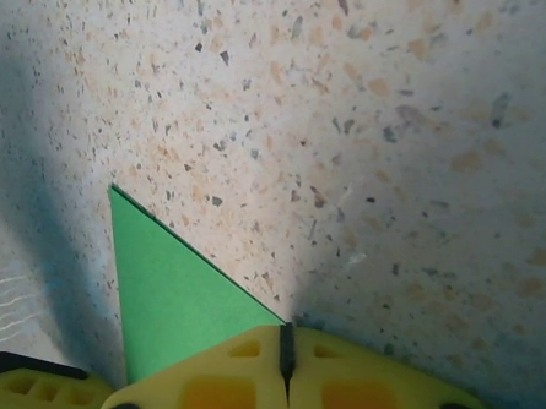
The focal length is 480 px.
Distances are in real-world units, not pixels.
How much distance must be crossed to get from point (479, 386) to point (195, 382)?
40 millimetres

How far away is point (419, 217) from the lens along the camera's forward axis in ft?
0.218

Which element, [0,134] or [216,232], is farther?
[0,134]

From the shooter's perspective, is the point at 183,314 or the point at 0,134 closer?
the point at 183,314

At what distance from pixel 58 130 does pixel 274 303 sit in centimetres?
11.4

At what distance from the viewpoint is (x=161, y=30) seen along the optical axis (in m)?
0.102

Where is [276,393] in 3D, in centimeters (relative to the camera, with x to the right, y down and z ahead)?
(0.1, 2.6, 6.7)

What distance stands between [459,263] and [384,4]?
0.117 ft

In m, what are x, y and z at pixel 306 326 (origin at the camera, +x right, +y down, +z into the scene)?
(0.006, 0.023, 0.093)

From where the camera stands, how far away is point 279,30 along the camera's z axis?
7.6 centimetres

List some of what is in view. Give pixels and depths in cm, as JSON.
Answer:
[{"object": "sheet", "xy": [172, 293], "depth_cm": 13.3}]

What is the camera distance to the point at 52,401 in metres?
0.185

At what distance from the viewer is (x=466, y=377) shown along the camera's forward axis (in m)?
0.068

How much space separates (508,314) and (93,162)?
129 mm

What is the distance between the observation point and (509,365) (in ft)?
0.206

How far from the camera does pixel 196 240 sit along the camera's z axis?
116mm

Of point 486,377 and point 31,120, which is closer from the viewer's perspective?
point 486,377

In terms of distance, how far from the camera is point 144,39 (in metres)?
0.108
